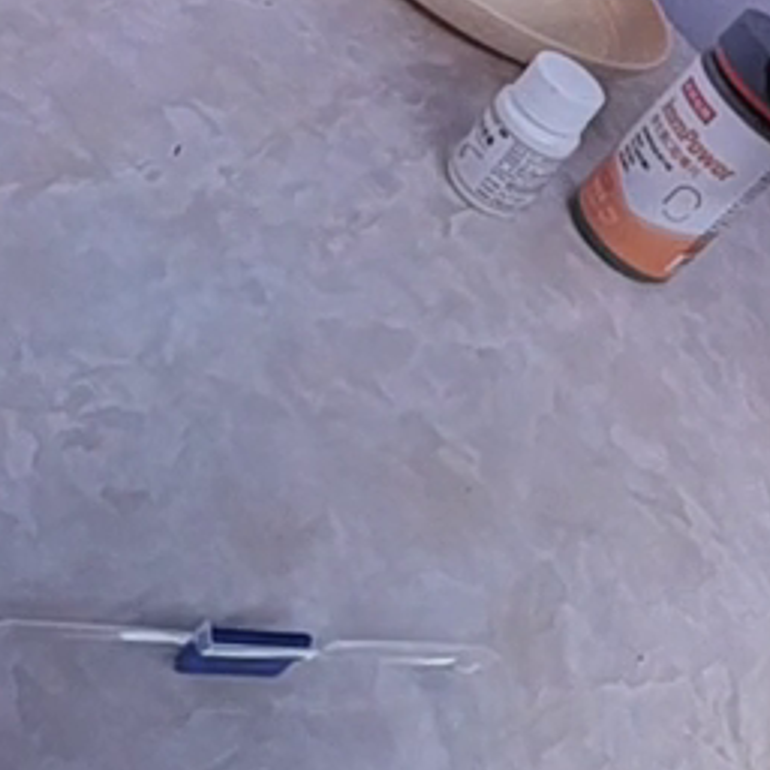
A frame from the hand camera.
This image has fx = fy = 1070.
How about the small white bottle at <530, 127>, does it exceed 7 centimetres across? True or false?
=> False
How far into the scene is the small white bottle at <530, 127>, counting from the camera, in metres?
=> 0.346 metres
